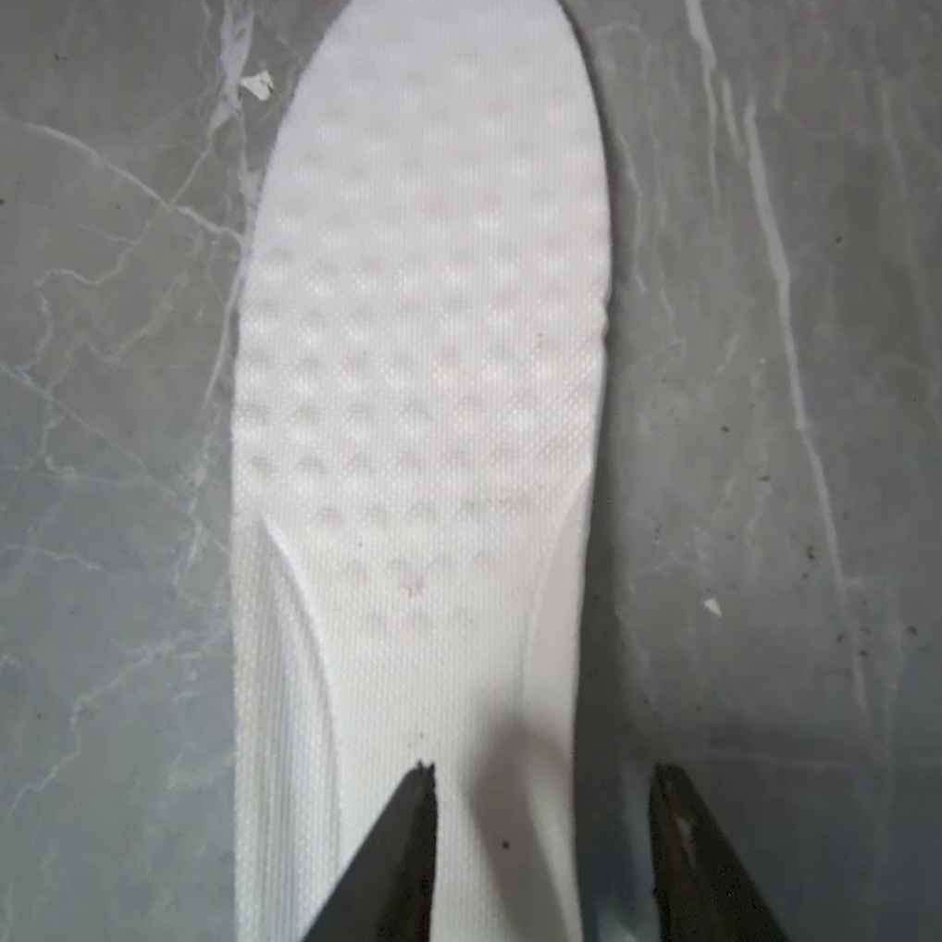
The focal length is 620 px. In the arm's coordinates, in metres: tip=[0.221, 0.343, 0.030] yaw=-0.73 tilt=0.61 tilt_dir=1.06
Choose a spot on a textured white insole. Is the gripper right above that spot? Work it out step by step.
Textured white insole: pixel (424, 338)
Spot straight below the gripper: (559, 774)
Error right in the image ≈ -0.026 m
Error up in the image ≈ 0.073 m
Image right, in the arm's axes = (cos(yaw), sin(yaw)) = (cos(-0.73), sin(-0.73)) = (0.745, -0.667)
Image up, in the arm's axes = (-sin(yaw), cos(yaw)) = (0.667, 0.745)
Move = error right * image right + error up * image up = -0.026 * (0.745, -0.667) + 0.073 * (0.667, 0.745) = (0.029, 0.072) m
New position = tip + move = (0.221, 0.343) + (0.029, 0.072) = (0.250, 0.415) m
Distance to move = sqrt(0.029^2 + 0.072^2) = 0.078 m
Lined up (within 0.02 m)? 0.078 >= 0.02, so no
